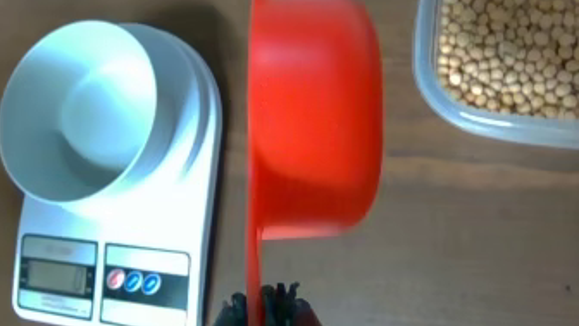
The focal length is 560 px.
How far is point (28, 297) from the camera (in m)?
0.412
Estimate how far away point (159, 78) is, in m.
0.346
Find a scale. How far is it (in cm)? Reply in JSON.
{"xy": [114, 244], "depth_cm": 39.2}
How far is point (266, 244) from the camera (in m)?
0.376
